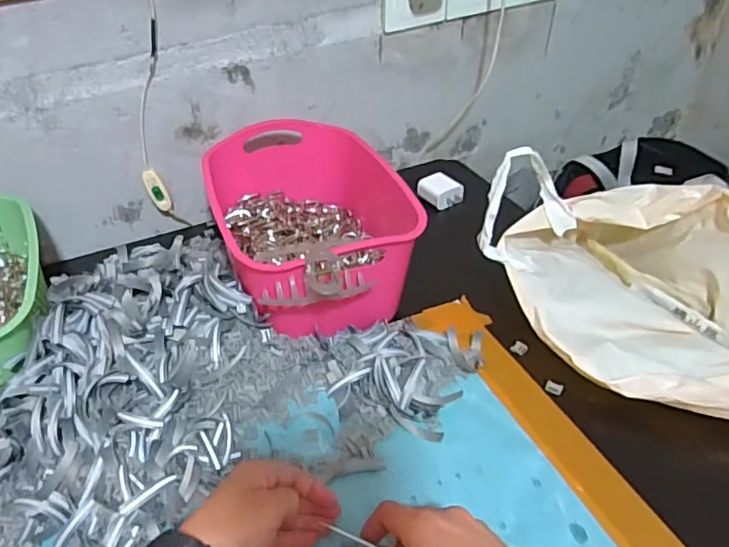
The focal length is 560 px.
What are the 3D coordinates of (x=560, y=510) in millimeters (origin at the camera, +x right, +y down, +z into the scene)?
(142, 176, 456)

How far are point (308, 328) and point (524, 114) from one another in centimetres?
57.1

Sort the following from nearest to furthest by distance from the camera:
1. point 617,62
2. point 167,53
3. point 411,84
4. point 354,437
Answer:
point 354,437, point 167,53, point 411,84, point 617,62

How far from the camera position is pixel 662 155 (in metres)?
1.017

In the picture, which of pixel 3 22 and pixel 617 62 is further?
pixel 617 62

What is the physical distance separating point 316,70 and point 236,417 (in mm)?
442

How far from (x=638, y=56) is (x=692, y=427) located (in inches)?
26.53

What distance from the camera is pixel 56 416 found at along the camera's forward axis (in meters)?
0.455

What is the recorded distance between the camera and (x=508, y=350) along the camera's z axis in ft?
1.926

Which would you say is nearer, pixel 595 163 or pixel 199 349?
pixel 199 349

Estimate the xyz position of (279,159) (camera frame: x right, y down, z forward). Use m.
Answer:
(-0.111, -0.146, 0.707)

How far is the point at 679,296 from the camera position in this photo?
613 millimetres

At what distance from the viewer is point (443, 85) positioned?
32.14 inches

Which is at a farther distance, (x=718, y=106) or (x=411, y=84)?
(x=718, y=106)

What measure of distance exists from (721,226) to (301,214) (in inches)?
17.29

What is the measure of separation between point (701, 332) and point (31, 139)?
737 millimetres

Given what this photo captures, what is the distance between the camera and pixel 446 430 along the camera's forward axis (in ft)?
1.653

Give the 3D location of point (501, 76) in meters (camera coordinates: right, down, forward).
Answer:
(0.195, -0.292, 0.861)

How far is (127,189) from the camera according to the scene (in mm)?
692

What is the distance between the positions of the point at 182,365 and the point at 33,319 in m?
0.139

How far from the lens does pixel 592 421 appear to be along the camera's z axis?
1.751 ft

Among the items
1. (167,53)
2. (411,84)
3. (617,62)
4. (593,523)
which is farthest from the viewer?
(617,62)

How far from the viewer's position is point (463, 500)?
46.1 centimetres
